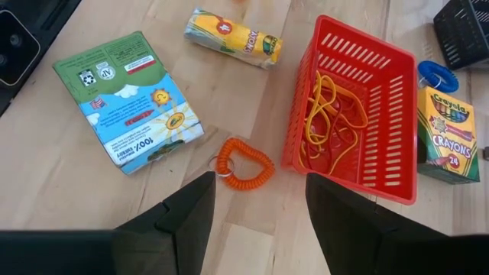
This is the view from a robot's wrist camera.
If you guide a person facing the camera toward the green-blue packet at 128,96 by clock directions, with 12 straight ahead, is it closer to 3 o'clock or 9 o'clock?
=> 3 o'clock
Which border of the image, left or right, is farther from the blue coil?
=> Left
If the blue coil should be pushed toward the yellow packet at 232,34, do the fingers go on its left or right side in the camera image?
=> Right
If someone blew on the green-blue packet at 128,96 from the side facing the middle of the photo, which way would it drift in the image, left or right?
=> Left
